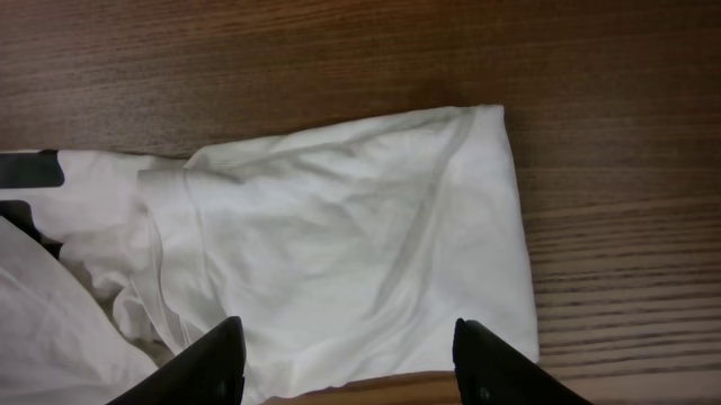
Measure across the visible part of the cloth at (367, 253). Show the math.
Actual size ≈ 26.6 cm
Edge pixels: (86, 285), (522, 236)
Size in pixels = √((522 - 86)² + (285 - 236)²) = 439 px
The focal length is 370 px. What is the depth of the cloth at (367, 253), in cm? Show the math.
Depth = focal length × actual size / size in pixels = 370 × 26.6 / 439 = 22.4 cm
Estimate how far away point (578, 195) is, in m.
0.207
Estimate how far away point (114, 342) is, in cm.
21.4
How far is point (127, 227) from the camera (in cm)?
22.4
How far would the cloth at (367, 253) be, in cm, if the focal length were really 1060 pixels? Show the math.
Depth = focal length × actual size / size in pixels = 1060 × 26.6 / 439 = 64.2 cm
